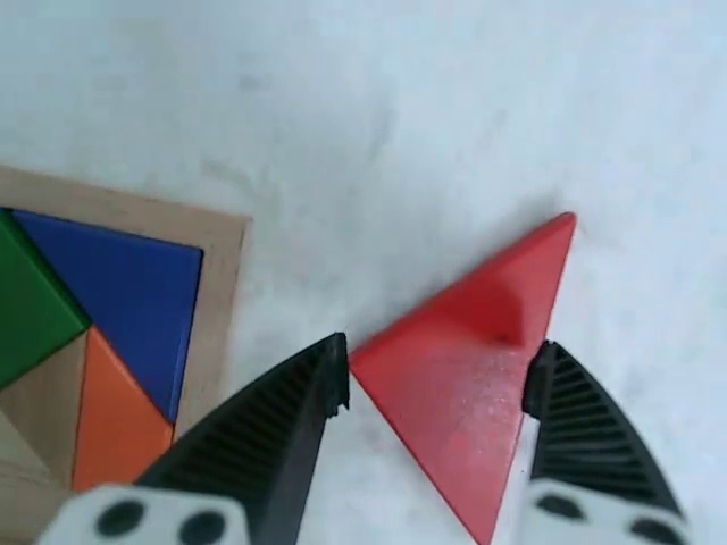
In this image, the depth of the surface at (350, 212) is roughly 0.13 m.
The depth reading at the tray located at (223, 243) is 0.13 m.
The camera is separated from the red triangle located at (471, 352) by 0.13 m.
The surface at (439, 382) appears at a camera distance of 0.13 m.
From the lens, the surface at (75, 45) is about 0.12 m away.
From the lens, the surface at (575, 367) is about 0.11 m away.
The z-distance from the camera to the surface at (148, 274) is 0.13 m.
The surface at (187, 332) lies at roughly 0.13 m from the camera.
